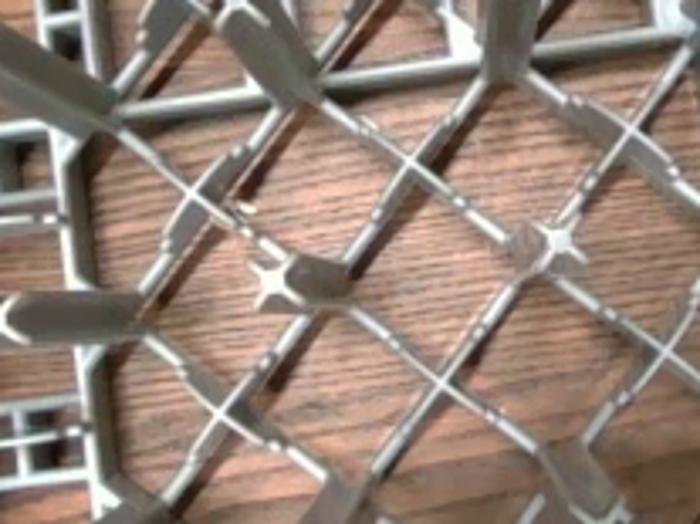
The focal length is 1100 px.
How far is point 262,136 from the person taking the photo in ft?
0.907

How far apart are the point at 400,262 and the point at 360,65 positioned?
5.3 centimetres

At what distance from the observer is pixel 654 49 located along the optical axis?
27.9cm

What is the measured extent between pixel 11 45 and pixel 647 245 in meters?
0.161

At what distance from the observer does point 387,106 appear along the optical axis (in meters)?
0.290

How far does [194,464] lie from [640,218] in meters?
0.129

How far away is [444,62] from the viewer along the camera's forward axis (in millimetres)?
275

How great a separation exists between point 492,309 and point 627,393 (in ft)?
0.128

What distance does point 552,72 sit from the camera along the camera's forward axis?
11.20 inches

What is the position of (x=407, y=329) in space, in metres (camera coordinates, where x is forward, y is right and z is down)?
(0.289, 0.016, 0.018)

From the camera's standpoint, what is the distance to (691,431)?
0.280 meters

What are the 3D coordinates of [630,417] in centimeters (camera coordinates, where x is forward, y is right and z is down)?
(28.2, 7.3, 4.0)

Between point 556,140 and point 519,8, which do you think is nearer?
point 519,8

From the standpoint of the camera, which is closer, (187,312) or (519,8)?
(519,8)

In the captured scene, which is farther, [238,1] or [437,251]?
[437,251]

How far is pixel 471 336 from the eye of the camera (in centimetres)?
26.8

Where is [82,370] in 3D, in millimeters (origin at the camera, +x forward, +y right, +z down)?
(278, -66, 27)

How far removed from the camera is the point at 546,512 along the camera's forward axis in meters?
0.281

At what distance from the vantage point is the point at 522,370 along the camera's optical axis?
0.936 ft

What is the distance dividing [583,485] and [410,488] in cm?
7.8

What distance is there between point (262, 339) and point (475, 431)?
6.1cm
